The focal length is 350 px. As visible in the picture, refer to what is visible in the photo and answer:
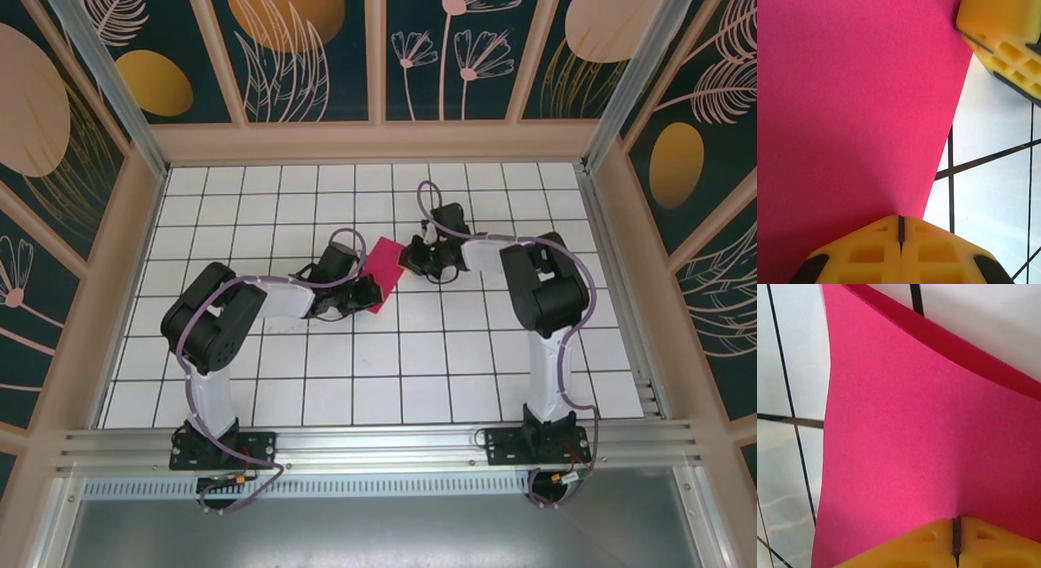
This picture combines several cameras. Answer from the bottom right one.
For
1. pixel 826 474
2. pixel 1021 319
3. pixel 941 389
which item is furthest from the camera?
pixel 826 474

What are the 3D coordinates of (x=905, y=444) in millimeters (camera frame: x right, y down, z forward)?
(2, 5, 107)

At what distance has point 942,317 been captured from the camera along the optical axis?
0.272 feet

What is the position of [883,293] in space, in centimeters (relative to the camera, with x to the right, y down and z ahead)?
(-0.4, -3.8, 9.9)

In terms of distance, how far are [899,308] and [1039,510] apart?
0.204ft

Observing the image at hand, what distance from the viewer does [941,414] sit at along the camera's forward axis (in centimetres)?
9.1

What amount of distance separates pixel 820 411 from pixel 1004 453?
92mm

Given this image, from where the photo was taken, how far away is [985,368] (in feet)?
0.250

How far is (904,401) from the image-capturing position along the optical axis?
10.2cm

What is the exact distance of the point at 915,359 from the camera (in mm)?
94

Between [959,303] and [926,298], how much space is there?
0.012m

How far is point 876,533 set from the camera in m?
0.133

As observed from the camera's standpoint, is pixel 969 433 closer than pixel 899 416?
Yes

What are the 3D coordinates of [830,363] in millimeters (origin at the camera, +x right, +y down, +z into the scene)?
(-25, -23, 134)

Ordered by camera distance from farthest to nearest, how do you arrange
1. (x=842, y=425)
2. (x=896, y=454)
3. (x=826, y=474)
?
(x=826, y=474) → (x=842, y=425) → (x=896, y=454)

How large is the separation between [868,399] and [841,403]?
18 millimetres

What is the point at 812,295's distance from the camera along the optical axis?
13.3 centimetres

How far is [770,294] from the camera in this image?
0.536 ft

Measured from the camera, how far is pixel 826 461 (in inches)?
6.01

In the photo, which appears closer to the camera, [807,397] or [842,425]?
[842,425]

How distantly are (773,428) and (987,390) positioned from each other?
0.154 m

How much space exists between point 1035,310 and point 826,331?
0.086 m

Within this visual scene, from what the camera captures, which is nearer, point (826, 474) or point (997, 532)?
point (997, 532)
